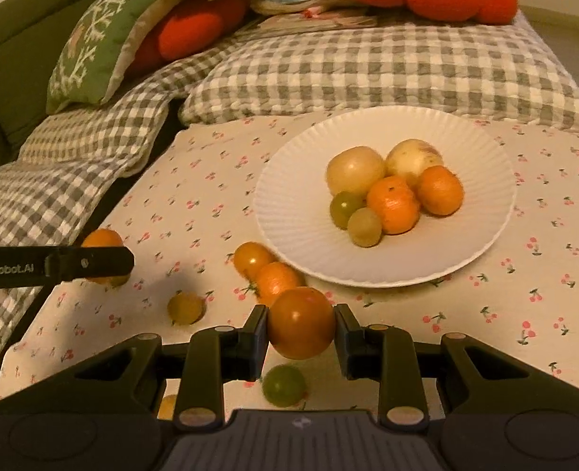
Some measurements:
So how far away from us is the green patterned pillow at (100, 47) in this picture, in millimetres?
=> 464 millimetres.
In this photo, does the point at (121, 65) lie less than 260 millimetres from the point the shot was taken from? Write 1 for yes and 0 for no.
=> 0
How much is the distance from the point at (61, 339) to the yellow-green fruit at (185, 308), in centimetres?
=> 16.3 centimetres.
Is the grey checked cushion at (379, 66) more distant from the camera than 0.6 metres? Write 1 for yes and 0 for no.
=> 0
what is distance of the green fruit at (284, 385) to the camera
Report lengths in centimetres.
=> 19.8 centimetres.
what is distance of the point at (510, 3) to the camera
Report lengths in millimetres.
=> 366 millimetres.
